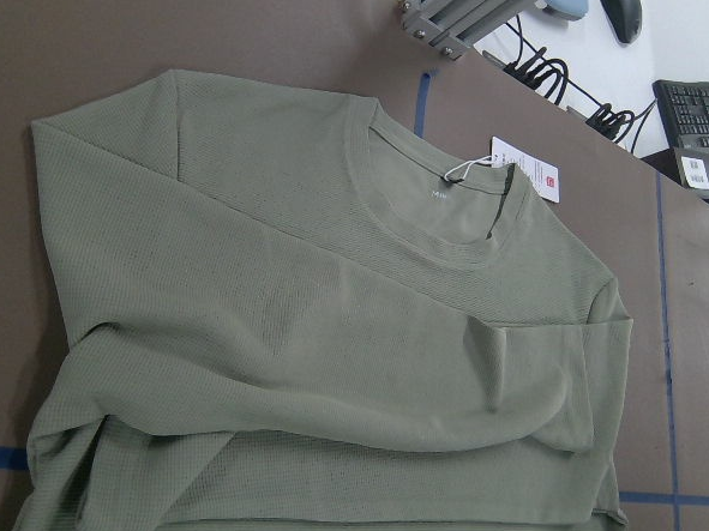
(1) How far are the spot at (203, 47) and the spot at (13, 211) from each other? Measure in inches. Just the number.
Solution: 6.5
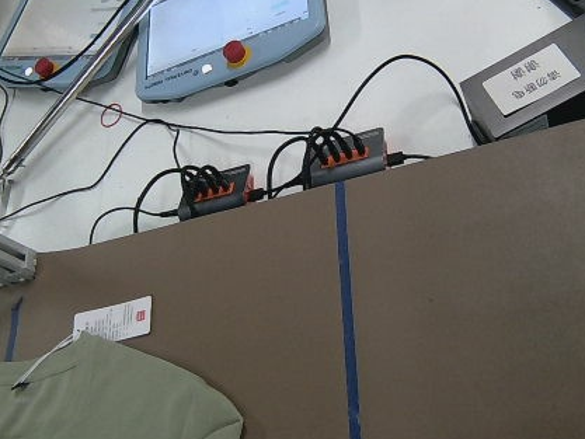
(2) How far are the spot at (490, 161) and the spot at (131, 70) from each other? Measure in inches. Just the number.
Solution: 25.1
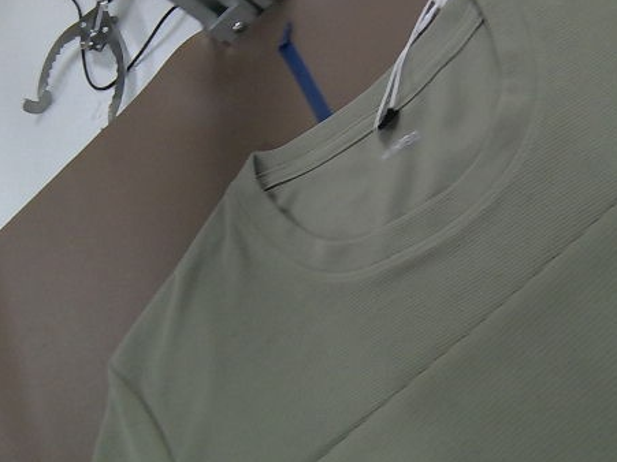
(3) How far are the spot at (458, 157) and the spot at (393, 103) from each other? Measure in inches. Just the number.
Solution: 2.0
